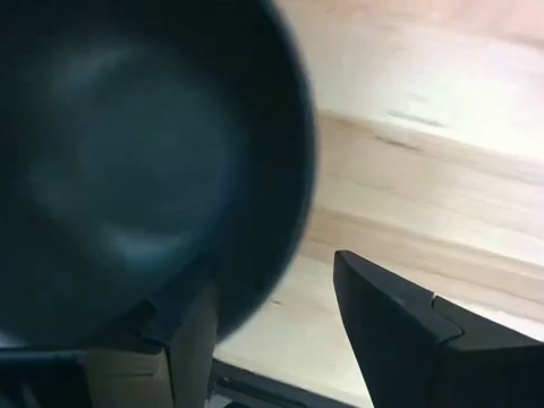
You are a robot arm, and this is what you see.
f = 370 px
Taking depth into account, what's the distance between the surface at x=117, y=85 and the surface at x=5, y=183? Answer: Approximately 2.6 inches.
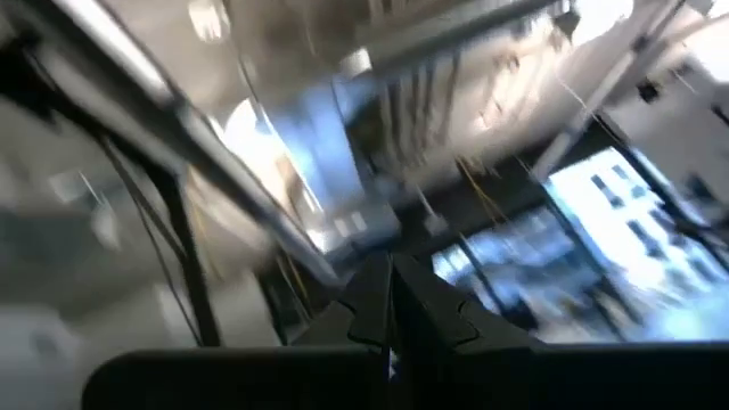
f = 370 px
Taking depth into account, what's the distance between the surface at x=612, y=300 and the surface at x=165, y=92? Answer: Approximately 172.2 inches.
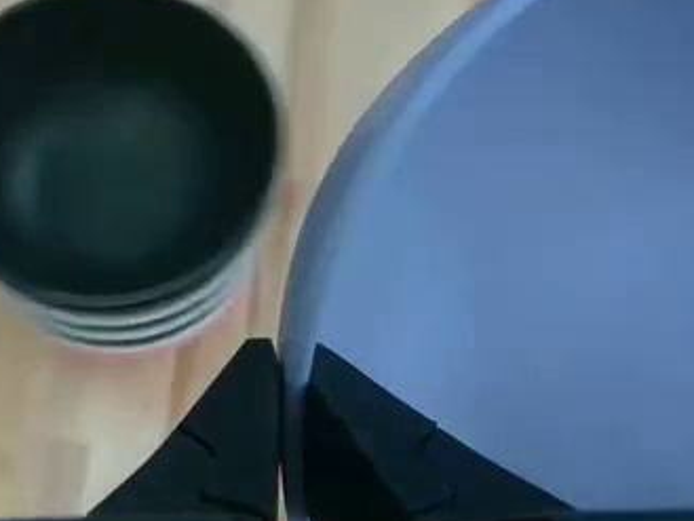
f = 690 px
Taking depth into account, what's the distance between the surface at x=351, y=334 and the surface at x=570, y=357? Answer: Approximately 2.0 inches.
